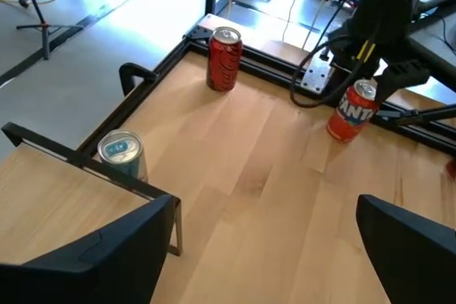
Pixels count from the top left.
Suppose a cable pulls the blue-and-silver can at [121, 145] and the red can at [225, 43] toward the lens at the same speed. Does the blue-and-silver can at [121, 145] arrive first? Yes.
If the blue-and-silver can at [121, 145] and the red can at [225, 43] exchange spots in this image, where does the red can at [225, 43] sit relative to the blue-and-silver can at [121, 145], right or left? Left.
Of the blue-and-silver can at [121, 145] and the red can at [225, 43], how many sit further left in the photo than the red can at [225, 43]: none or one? One.
